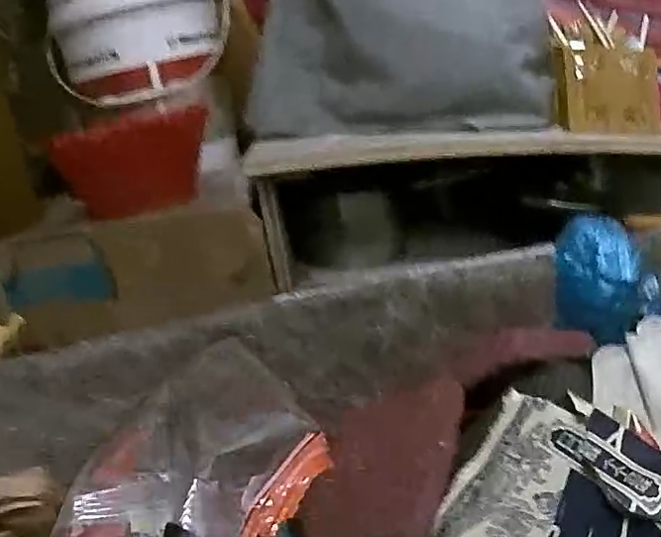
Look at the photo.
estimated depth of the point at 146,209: 785 mm.
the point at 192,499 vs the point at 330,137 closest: The point at 192,499.
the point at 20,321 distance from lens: 706 mm.
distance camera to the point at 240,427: 130 mm.
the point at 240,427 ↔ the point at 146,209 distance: 701 mm.
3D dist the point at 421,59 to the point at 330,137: 197 mm.
